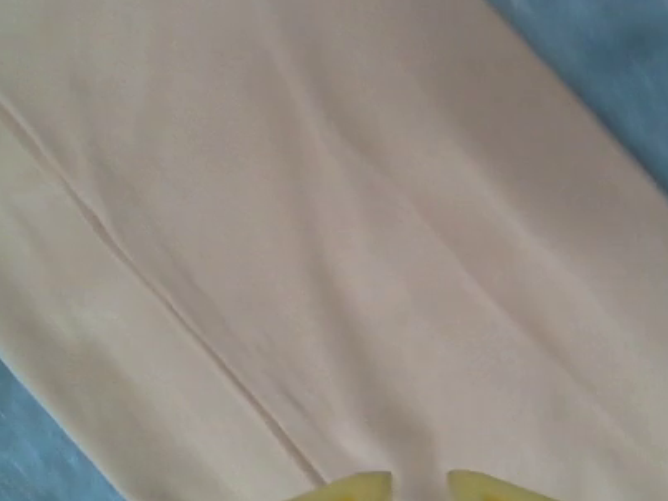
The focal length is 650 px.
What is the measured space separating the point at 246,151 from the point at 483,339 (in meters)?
0.086

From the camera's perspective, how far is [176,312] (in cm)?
21.8

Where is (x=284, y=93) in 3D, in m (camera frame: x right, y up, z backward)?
(-0.013, 0.043, -0.181)

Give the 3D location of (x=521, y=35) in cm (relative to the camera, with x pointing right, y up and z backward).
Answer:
(4.5, 5.1, -15.0)

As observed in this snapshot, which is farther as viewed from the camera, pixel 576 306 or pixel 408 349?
pixel 408 349

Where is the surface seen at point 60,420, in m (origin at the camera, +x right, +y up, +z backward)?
(-0.101, -0.064, -0.256)

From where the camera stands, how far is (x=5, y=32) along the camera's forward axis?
0.715ft

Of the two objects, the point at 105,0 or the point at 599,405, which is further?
the point at 105,0

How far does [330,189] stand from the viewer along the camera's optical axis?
182mm

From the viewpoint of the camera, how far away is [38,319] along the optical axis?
9.69 inches

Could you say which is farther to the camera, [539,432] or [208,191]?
[208,191]

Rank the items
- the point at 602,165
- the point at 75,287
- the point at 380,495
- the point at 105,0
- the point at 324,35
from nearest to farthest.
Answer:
the point at 380,495 < the point at 602,165 < the point at 324,35 < the point at 105,0 < the point at 75,287

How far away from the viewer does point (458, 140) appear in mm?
163

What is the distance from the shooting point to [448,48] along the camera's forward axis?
159 mm

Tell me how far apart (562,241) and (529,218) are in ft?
0.033

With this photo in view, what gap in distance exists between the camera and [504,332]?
6.73 inches

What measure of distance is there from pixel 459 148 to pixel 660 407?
85 mm

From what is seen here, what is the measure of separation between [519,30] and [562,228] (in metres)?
0.049

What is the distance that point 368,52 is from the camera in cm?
16.8

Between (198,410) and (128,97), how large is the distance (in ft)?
0.339

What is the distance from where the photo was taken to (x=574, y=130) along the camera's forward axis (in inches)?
5.92

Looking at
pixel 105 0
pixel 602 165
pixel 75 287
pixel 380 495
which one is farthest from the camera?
pixel 75 287

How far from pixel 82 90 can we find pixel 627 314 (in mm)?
173
